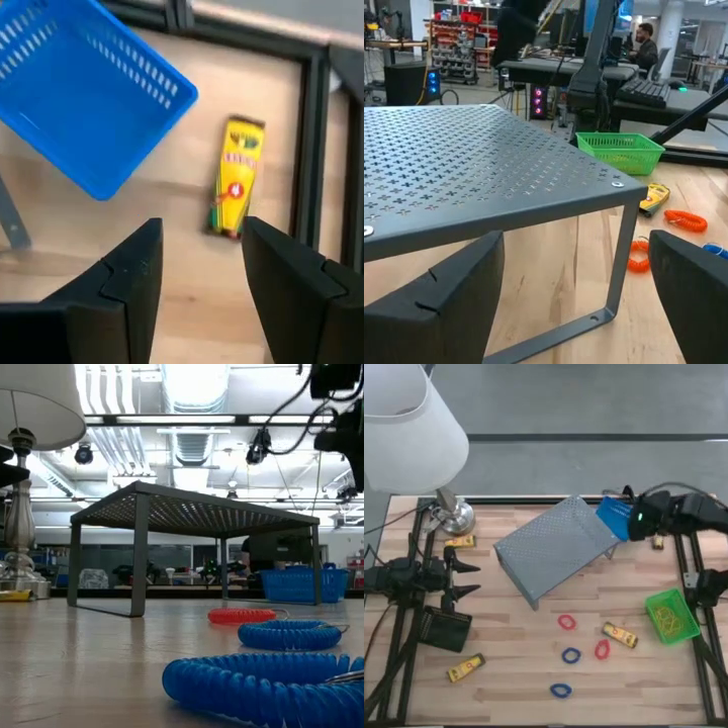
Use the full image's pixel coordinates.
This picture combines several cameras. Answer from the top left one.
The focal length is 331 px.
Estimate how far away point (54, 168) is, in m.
0.286
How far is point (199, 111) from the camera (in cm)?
31.4
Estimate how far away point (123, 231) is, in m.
0.288
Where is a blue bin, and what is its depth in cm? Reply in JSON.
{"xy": [75, 91], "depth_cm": 29.6}
